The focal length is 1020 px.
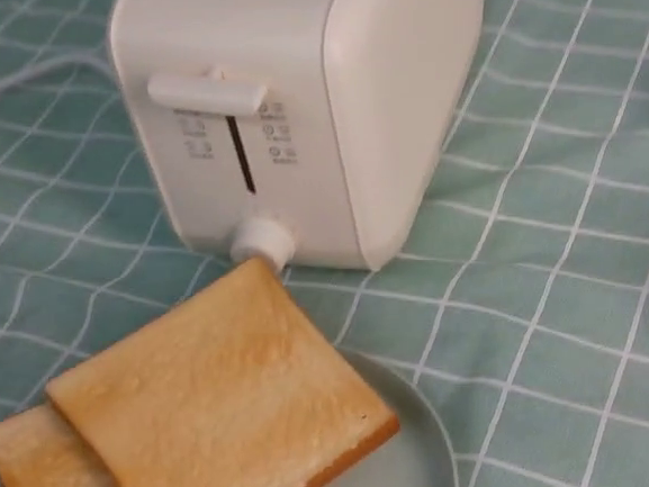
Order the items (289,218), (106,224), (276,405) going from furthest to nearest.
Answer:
(106,224) → (289,218) → (276,405)

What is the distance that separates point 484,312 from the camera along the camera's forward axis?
51.8cm

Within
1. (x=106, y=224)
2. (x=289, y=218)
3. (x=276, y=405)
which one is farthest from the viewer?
(x=106, y=224)

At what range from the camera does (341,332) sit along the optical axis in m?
0.534

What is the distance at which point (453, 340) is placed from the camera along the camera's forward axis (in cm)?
51.2

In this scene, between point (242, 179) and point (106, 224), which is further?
point (106, 224)

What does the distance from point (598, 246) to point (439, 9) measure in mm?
159

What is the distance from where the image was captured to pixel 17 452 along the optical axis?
476mm

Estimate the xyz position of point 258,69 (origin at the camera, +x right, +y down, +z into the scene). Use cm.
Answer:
(-2.9, -7.8, 46.4)

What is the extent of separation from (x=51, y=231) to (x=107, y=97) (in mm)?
127

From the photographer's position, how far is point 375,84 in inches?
18.88

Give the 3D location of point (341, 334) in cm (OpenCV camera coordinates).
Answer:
(0.9, 4.8, 53.2)

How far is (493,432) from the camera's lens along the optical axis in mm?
471

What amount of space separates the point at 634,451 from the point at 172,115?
0.877 ft

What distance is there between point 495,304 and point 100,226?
256 mm

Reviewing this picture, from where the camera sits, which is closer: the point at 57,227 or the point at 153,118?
the point at 153,118

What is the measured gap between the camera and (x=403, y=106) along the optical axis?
20.60 inches

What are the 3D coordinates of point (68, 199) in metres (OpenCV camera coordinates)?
(-0.160, -0.028, 0.662)

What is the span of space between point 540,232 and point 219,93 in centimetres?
19.8

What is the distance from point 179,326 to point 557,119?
0.273 m

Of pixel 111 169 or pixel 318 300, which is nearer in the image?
pixel 318 300

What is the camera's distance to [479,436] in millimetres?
470

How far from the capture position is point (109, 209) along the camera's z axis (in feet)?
2.117
